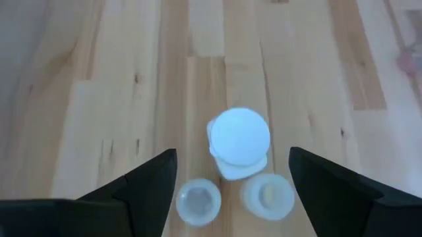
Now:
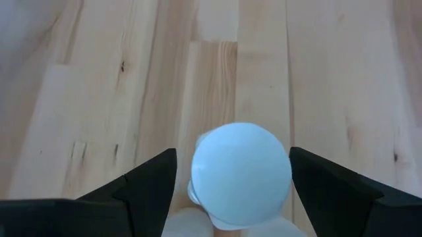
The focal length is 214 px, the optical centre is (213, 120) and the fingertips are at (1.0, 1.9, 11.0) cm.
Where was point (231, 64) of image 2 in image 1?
[221, 74]
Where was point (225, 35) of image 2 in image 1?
[214, 51]
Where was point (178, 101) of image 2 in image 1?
[183, 103]
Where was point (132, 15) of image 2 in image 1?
[139, 38]
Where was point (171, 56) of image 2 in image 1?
[174, 69]
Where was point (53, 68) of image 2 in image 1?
[78, 83]
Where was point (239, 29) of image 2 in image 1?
[225, 46]
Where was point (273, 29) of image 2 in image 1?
[251, 46]
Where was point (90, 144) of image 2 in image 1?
[116, 140]
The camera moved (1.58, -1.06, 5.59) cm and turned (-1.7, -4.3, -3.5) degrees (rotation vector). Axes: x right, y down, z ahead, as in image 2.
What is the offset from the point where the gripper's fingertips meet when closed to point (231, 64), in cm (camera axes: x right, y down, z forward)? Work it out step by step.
Match in image 1: (221, 74)
Lens distortion: small
Without the rotation = (221, 74) rotated by (1.7, 4.3, 3.5) degrees = (240, 68)
Shift in x = 240 - 231 = 9 px, too small to triangulate
Estimated depth ≈ 18.6 cm
Right of the camera = (x - centre x) * depth / focal length = (231 - 213) * 18.6 / 214 = 1.6 cm
Down from the camera = (y - centre y) * depth / focal length = (64 - 120) * 18.6 / 214 = -4.9 cm
From the fingertips = (right, down, depth) - fingertips = (1.6, -4.9, 18.6) - (1.0, 1.9, 11.0) = (0.6, -6.8, 7.6) cm
Between the fingers? no
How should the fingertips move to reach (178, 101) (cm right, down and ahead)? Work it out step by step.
Match in image 1: (183, 103)
Lens distortion: small
Without the rotation = (183, 103) rotated by (1.7, 4.3, 3.5) degrees = (200, 95)
Shift in x = 200 - 178 = 22 px
Pixels from centre = 200 - 213 = -13 px
Depth = (focal length * move right - pixels from centre * move ahead) / shift = (214 * 1.58 - (-13) * 5.59) / 22 = (338.12 - (-72.67)) / 22 = 410.79 / 22 = 18.7 cm
Right of the camera = (x - centre x) * depth / focal length = (178 - 213) * 18.7 / 214 = -3.1 cm
Down from the camera = (y - centre y) * depth / focal length = (101 - 120) * 18.7 / 214 = -1.7 cm
From the fingertips = (right, down, depth) - fingertips = (-3.1, -1.7, 18.7) - (1.0, 1.9, 11.0) = (-4.1, -3.6, 7.7) cm
Between the fingers? no
